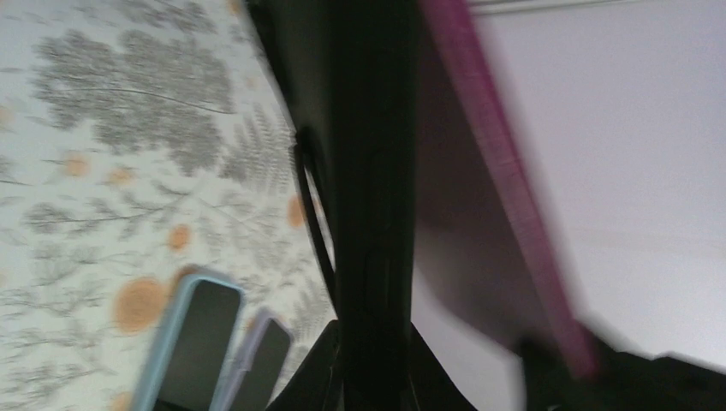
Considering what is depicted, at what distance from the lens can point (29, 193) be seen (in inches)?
7.79

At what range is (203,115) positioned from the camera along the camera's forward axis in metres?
0.306

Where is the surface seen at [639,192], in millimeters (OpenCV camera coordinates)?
(470, -21, 626)

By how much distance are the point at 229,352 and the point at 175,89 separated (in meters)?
0.238

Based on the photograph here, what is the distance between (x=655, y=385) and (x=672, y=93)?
0.693 m

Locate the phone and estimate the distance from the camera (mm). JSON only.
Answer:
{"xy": [372, 171], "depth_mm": 51}

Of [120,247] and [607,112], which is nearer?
[120,247]

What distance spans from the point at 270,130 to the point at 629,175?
603 millimetres

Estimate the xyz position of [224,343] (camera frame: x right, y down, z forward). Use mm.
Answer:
(-125, 125, 330)

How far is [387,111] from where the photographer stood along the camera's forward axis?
0.156ft

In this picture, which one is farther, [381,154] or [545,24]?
[545,24]

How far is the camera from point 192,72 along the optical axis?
0.292 meters

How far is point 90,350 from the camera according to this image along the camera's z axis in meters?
0.232

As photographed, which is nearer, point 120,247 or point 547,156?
point 120,247

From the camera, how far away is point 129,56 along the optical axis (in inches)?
9.62

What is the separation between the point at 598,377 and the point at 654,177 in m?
0.667

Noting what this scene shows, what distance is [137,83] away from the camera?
0.251 m

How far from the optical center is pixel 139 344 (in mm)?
265
